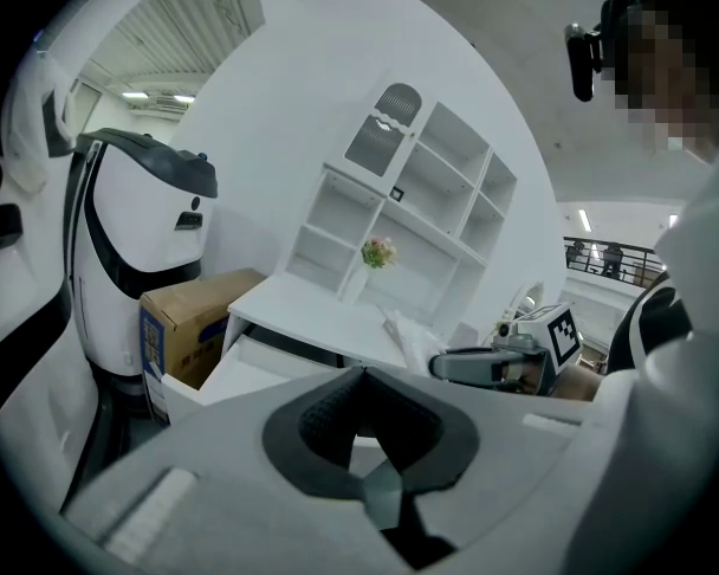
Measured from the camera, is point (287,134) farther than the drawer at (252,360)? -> Yes
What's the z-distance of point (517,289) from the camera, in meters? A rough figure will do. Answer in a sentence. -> Seen from the camera, point (517,289) lies at a depth of 1.36 meters.
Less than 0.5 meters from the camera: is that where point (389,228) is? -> No
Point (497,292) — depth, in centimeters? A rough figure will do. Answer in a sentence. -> Point (497,292) has a depth from the camera of 131 centimeters.
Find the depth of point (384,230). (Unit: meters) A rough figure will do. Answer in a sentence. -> Along the camera's viewing axis, point (384,230) is 1.02 meters out.
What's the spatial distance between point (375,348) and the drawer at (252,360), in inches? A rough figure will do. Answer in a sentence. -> The vector from point (375,348) to the drawer at (252,360) has a length of 15 inches.
